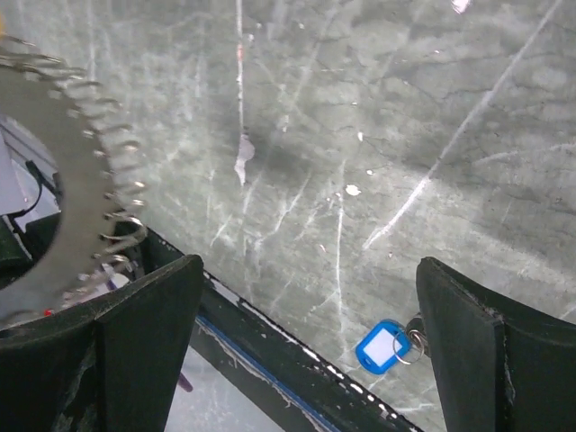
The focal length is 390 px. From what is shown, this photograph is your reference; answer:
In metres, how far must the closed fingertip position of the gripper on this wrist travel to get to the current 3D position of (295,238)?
0.09

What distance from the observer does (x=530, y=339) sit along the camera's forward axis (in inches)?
2.53

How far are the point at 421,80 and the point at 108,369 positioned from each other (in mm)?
142

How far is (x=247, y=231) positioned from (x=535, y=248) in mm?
182

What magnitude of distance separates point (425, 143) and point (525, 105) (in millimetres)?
41

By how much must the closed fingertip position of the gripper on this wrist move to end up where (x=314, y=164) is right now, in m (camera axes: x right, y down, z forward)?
(0.006, -0.046, 0.060)

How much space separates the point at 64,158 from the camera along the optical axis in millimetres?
168

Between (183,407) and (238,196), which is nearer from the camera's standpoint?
(238,196)

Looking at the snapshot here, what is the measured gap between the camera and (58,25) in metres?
0.36

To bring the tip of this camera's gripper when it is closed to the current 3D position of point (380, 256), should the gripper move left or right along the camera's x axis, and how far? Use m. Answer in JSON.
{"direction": "right", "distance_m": 0.040}

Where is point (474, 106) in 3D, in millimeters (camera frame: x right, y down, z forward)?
(71, -41, 141)

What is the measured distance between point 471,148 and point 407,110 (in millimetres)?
31

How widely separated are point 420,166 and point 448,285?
73 mm

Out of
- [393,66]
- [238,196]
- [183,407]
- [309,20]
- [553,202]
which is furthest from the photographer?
[183,407]

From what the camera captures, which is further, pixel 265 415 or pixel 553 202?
pixel 265 415

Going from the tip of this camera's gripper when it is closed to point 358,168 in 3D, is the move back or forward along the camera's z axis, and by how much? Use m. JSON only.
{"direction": "forward", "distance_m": 0.040}

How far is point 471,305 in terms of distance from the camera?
0.09m

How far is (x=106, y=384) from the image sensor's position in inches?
3.44

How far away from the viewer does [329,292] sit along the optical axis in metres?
0.24

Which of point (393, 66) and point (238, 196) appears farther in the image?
point (238, 196)

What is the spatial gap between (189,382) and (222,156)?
1.065 ft

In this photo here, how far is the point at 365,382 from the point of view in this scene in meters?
0.25

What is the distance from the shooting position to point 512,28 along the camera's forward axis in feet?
0.40

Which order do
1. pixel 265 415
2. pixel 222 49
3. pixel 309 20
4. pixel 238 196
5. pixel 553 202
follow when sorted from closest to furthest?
1. pixel 553 202
2. pixel 309 20
3. pixel 222 49
4. pixel 238 196
5. pixel 265 415

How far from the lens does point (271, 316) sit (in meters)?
0.30

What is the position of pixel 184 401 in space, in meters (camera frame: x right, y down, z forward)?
(-0.134, 0.242, 0.522)

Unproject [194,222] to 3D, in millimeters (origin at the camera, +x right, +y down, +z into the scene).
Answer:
(-74, 5, 325)
